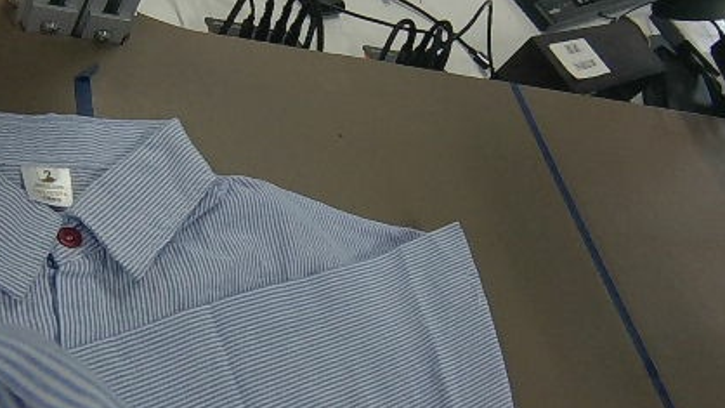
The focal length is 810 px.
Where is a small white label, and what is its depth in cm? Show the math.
Location: (47, 184)
Edges: (25, 187), (71, 187)
Span in pixels = 71 - 25 = 46 px
Physical span ≈ 2.4 cm
Distance from the camera = focal length × physical span / span in pixels = 810 × 2.4 / 46 = 42.3 cm
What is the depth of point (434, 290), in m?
0.50
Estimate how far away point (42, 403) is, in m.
0.20
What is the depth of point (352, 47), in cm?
80.5
